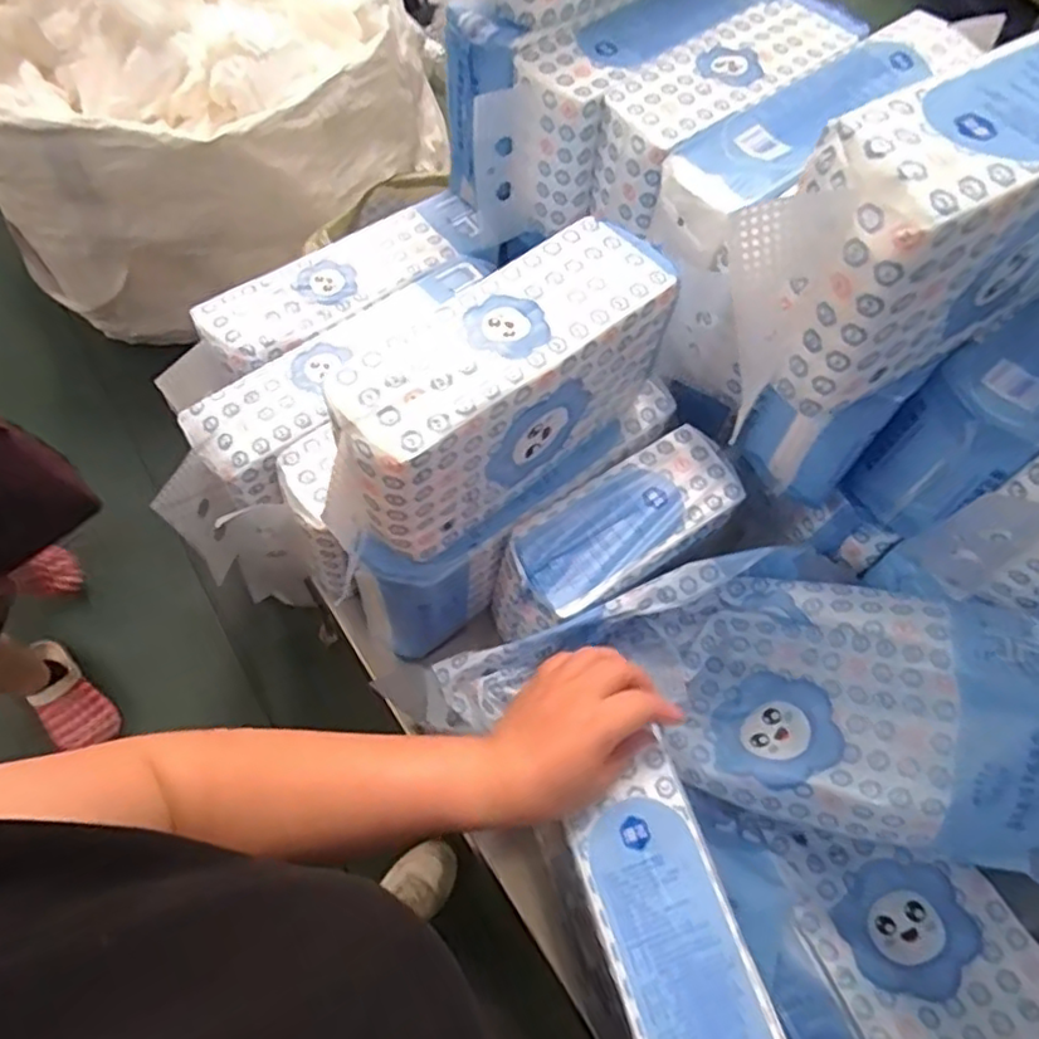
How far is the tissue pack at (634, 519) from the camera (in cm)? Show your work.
Edge pixels: (491, 609), (730, 461)
True size ≈ 25.6 cm
Size in pixels = √((730 − 491)² + (609 − 461)²) = 281 px
Focal length ≈ 740 px
Depth = focal length × true size / size in pixels = 740 × 25.6 / 281 = 67.4 cm
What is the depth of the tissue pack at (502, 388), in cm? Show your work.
Edge pixels: (342, 503), (668, 263)
True size ≈ 31.0 cm
Size in pixels = √((668 − 342)² + (503 − 263)²) = 405 px
Depth = focal length × true size / size in pixels = 740 × 31.0 / 405 = 56.6 cm
